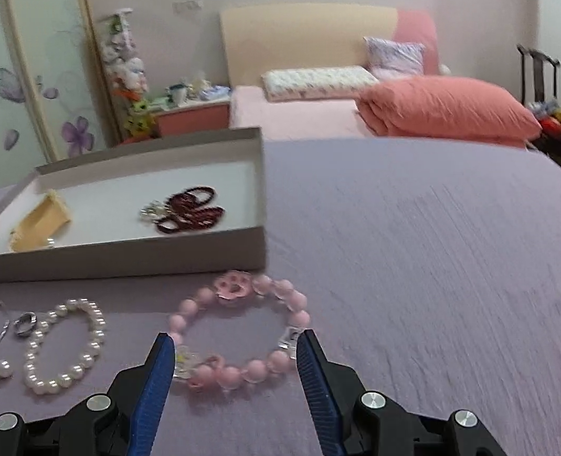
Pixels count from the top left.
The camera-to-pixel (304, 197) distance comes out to 29 cm.
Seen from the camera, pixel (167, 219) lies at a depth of 27 cm.
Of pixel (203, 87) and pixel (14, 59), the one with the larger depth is pixel (203, 87).
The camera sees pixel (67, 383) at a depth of 14 cm.
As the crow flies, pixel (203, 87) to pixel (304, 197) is 192 cm.
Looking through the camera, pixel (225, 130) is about 36 cm away.
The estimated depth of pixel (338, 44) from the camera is 188 cm.
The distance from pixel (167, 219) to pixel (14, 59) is 155 cm.
